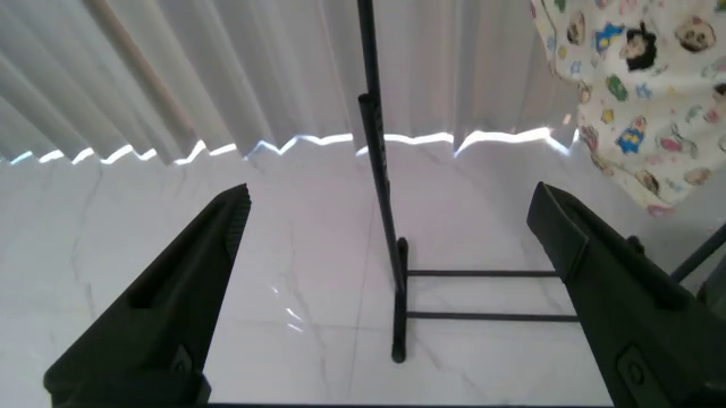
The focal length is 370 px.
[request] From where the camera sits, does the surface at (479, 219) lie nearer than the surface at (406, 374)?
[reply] No
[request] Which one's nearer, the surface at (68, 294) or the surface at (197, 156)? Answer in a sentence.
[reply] Comparing the surface at (68, 294) with the surface at (197, 156), the nearer to the camera is the surface at (68, 294).
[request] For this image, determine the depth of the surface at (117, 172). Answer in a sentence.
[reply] The surface at (117, 172) has a depth from the camera of 168 centimetres.
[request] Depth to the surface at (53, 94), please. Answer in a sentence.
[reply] In this image, the depth of the surface at (53, 94) is roughly 151 centimetres.
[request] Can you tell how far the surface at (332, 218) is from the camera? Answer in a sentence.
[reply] The distance from the camera to the surface at (332, 218) is 138 centimetres.
